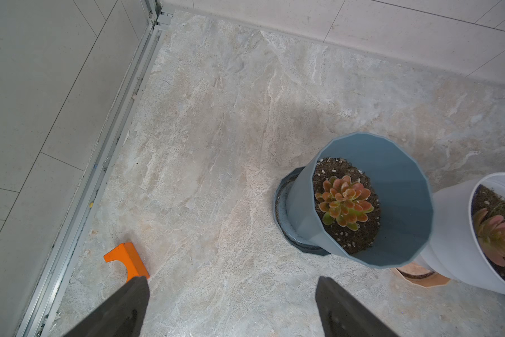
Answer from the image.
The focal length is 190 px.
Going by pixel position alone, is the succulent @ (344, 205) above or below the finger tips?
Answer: above
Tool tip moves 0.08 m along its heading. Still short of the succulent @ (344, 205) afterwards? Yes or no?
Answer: yes
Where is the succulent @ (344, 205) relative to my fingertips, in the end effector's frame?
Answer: right 0.137 m, down 0.045 m and forward 0.128 m
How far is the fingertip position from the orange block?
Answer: 0.229 m
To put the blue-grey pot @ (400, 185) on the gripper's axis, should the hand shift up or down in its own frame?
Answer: down
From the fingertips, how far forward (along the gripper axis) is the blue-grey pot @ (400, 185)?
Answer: 0.142 m
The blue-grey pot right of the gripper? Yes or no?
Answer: yes
